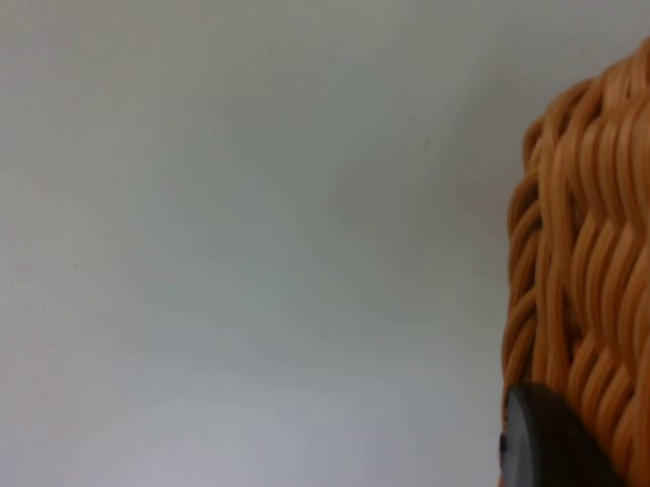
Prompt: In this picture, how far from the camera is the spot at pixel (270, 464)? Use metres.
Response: 0.274 m, roughly.

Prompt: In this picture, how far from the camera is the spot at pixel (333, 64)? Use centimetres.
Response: 27.9 cm, roughly.

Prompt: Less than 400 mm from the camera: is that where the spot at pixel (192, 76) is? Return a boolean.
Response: True

